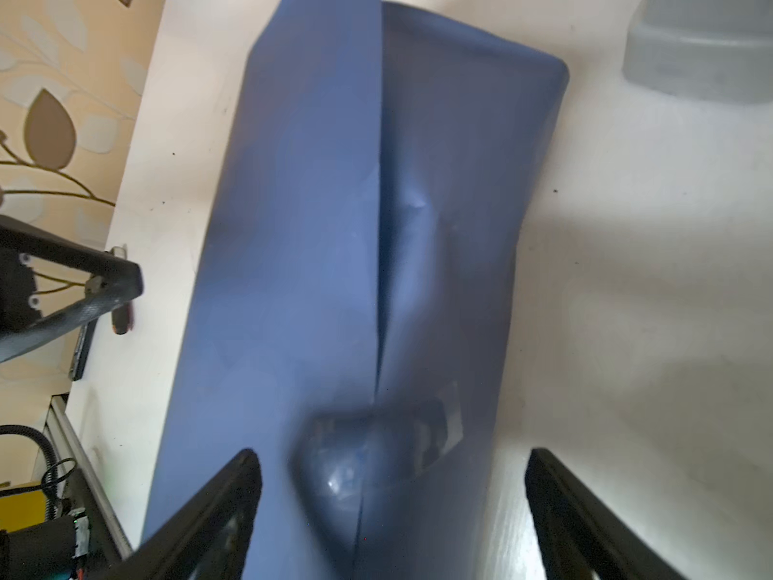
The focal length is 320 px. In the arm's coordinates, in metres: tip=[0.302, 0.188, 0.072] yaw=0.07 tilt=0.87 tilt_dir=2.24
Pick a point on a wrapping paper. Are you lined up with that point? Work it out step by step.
Wrapping paper: pixel (339, 123)
Going straight down, the gripper lands at: (468, 433)
Gap right in the image: about -0.005 m
Gap up in the image: about 0.096 m
Image right, in the arm's axes = (cos(yaw), sin(yaw)) = (cos(0.07), sin(0.07)) = (0.998, 0.070)
Image up, in the arm's axes = (-sin(yaw), cos(yaw)) = (-0.070, 0.998)
Move = gap right * image right + gap up * image up = -0.005 * (0.998, 0.070) + 0.096 * (-0.070, 0.998) = (-0.012, 0.095) m
Target = tip + move = (0.302, 0.188) + (-0.012, 0.095) = (0.290, 0.283) m
Distance to move = sqrt((-0.012)^2 + 0.095^2) = 0.096 m
Lined up (within 0.02 m)? 0.096 >= 0.02, so no
